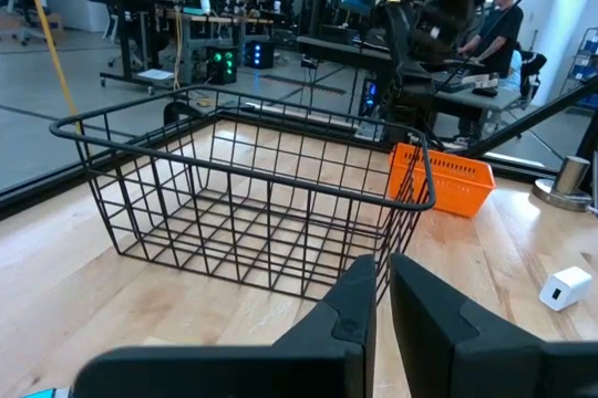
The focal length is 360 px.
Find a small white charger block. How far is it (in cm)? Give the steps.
Pixel: (566, 287)
Endpoints: (540, 300), (591, 275)
Size in pixels = √((591 − 540)² + (300 − 275)²) = 57 px
Real size ≈ 5.6 cm
Distance from the camera = focal length × real size ÷ size in pixels = 360 × 5.6 ÷ 57 = 35.4 cm
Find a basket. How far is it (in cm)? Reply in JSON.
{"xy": [214, 180], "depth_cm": 48.4}
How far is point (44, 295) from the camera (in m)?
0.268
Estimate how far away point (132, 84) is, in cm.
296.7
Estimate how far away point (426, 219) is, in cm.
49.0
